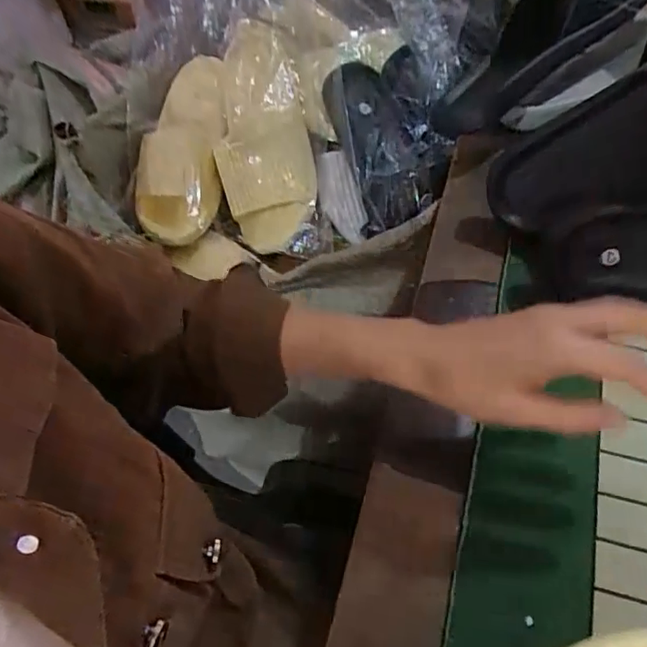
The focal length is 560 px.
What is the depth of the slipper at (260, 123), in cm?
63.7
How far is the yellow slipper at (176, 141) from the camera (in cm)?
67.3
